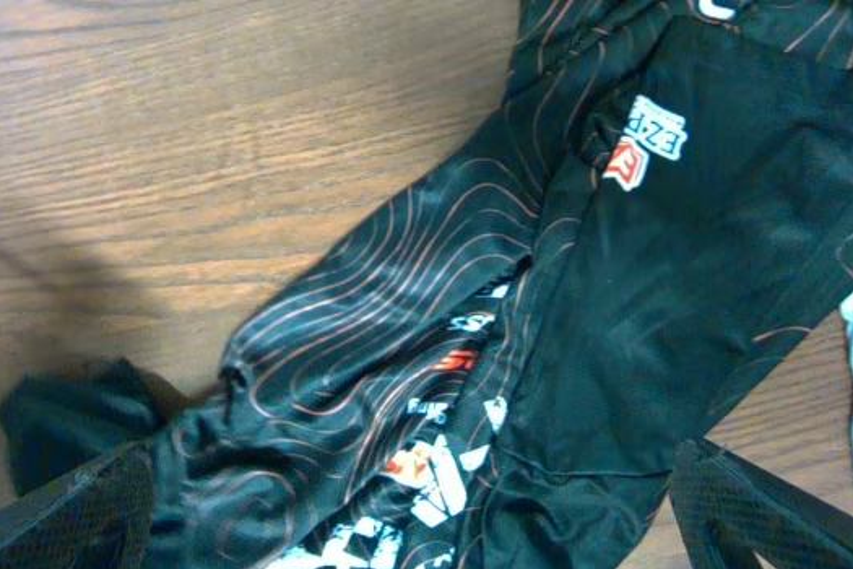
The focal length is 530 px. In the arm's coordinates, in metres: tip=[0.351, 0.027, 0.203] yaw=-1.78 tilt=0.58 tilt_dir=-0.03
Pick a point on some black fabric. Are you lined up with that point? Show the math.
Black fabric: pixel (551, 298)
Going straight down, the gripper lands at: (450, 403)
Error right in the image ≈ 0.056 m
Error up in the image ≈ 0.058 m
Image right, in the arm's axes = (cos(yaw), sin(yaw)) = (cos(-1.78), sin(-1.78)) = (-0.208, -0.978)
Image up, in the arm's axes = (-sin(yaw), cos(yaw)) = (0.978, -0.208)
Move = error right × image right + error up × image up = 0.056 × (-0.208, -0.978) + 0.058 × (0.978, -0.208) = (0.045, -0.067) m
Goal = tip + move = (0.351, 0.027) + (0.045, -0.067) = (0.396, -0.040) m
Length of the move = √(0.045² + (-0.067)²) = 0.081 m
Lined up (within 0.02 m)? 0.081 ≥ 0.02, so no
